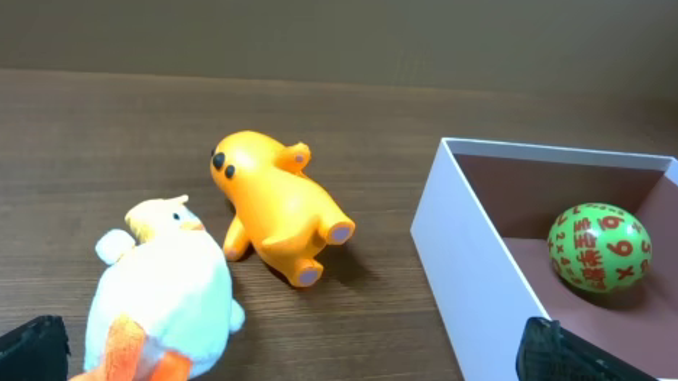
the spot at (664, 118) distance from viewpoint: 73 cm
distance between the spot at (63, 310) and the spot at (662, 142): 71 cm
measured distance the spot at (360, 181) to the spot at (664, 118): 54 cm
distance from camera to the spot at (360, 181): 45 cm
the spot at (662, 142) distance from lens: 65 cm
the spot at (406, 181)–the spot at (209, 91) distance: 26 cm
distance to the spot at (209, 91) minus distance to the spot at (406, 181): 9 cm
